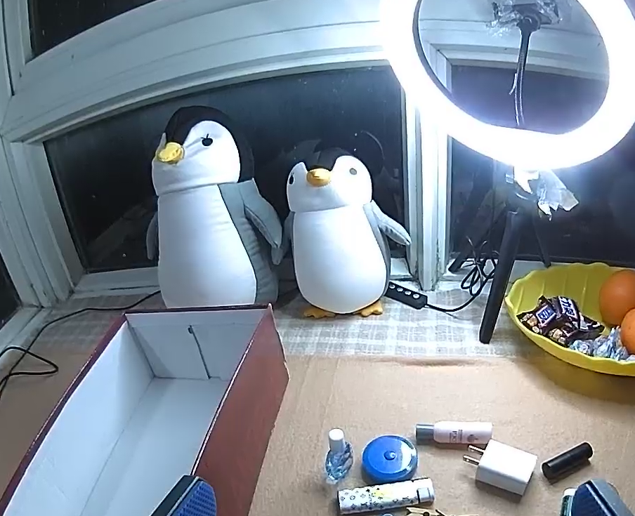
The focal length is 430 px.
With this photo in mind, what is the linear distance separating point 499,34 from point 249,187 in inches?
14.00

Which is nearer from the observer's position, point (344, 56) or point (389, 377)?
point (389, 377)

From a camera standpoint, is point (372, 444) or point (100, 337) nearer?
point (372, 444)

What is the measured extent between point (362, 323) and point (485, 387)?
18.7 cm

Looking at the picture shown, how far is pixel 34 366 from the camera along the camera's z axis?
589mm

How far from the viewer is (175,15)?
49.4cm

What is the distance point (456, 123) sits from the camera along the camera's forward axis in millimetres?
437

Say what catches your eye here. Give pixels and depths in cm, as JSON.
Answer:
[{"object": "pink bottle", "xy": [454, 432], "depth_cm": 35.3}, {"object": "patterned tube", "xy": [385, 495], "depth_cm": 31.4}, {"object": "blue round case", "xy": [388, 457], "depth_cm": 34.5}, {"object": "tripod", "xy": [503, 267], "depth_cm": 47.0}, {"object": "white charger", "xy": [505, 467], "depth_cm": 30.3}, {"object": "black cylinder", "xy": [567, 460], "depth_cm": 30.1}]

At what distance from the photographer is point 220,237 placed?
0.546 metres

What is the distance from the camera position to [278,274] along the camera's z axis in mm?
613

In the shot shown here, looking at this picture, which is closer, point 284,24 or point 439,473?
point 439,473

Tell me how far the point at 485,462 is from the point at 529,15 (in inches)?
17.31

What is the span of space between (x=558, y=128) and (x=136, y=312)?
48.7 centimetres

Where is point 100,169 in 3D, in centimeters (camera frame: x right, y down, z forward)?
(-38.6, -17.3, 69.4)

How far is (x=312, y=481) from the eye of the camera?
349 millimetres

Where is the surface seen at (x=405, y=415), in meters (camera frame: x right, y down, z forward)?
(0.086, 0.155, 0.402)

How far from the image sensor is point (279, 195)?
641mm

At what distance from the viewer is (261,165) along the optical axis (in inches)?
24.84
